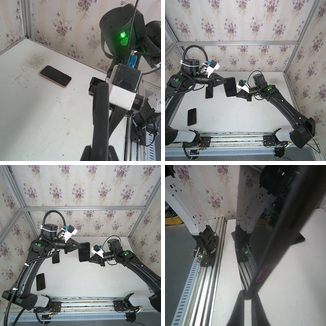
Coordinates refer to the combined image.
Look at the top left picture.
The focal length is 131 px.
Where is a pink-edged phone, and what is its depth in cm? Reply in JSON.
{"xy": [56, 76], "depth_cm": 66.9}
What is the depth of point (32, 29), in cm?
84.6
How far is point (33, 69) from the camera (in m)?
0.667
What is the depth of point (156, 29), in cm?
26.1
